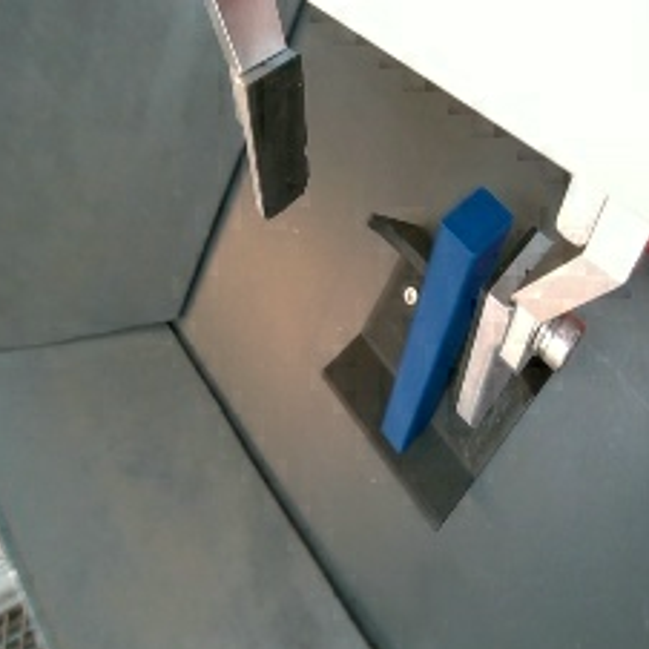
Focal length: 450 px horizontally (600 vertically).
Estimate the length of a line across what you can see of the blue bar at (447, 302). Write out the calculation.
Actual size ≈ 15.0 cm
Edges: (395, 450), (488, 190)
Apparent size = sqrt((488 - 395)^2 + (450 - 190)^2) = 276 px
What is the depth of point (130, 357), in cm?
46.4
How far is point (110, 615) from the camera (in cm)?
38.2
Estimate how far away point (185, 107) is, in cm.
38.1
